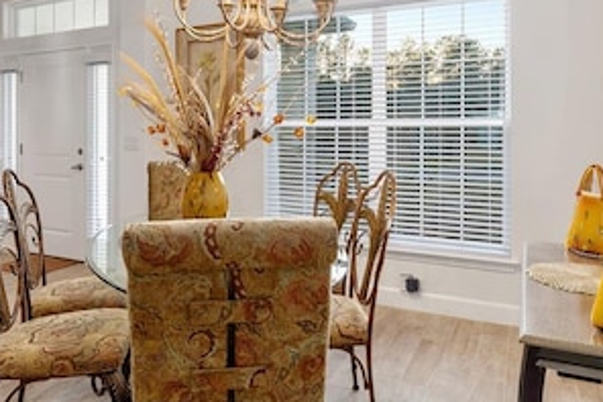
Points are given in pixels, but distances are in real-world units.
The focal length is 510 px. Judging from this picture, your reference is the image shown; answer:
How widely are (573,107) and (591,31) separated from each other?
1.43 ft

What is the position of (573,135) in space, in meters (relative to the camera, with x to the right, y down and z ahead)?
(1.57, -0.40, 3.05)

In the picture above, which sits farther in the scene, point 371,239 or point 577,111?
point 577,111

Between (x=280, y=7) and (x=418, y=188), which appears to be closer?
(x=280, y=7)

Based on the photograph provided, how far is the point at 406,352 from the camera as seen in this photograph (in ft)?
9.64

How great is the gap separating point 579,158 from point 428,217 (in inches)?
37.6

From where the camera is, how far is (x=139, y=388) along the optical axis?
3.69 ft

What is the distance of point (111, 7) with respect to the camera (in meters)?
4.40

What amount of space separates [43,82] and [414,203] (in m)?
3.74

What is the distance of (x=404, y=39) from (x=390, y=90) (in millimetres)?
354

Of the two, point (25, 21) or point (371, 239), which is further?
point (25, 21)

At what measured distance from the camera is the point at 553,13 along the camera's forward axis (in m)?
2.99

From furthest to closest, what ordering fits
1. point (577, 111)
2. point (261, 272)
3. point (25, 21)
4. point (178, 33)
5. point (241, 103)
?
1. point (25, 21)
2. point (178, 33)
3. point (577, 111)
4. point (241, 103)
5. point (261, 272)

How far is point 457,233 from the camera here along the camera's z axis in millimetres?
3439

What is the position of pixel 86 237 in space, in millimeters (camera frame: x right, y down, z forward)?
(-2029, 311, 4799)

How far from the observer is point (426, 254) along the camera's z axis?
11.5 feet

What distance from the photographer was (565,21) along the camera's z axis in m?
2.97

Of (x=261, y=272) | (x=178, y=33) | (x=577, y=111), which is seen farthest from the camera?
(x=178, y=33)

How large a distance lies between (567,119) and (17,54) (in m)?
4.92

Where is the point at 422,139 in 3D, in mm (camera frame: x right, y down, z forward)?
(795, -432, 3446)

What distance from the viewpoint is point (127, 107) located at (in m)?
4.19

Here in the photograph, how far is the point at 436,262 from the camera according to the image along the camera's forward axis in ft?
11.4

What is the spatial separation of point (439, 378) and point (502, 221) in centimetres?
114
